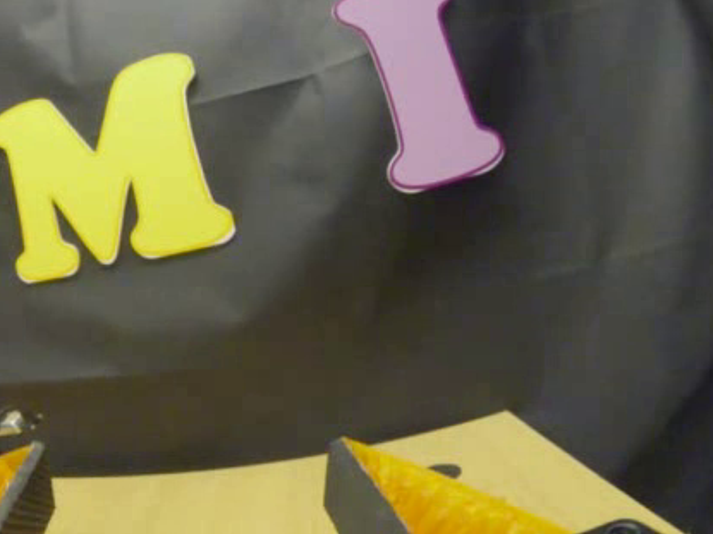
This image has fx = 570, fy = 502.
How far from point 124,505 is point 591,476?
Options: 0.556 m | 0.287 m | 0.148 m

0.556 m

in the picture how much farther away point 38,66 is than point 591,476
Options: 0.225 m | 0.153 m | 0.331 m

0.225 m

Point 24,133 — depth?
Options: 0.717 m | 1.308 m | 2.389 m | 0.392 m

0.717 m

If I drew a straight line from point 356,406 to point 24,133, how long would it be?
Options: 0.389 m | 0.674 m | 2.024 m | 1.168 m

0.674 m

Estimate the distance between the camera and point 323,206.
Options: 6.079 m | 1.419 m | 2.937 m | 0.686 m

0.686 m

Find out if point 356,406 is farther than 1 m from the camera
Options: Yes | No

No

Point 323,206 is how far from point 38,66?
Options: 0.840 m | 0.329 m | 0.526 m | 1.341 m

0.526 m

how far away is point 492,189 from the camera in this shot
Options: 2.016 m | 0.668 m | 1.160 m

0.668 m

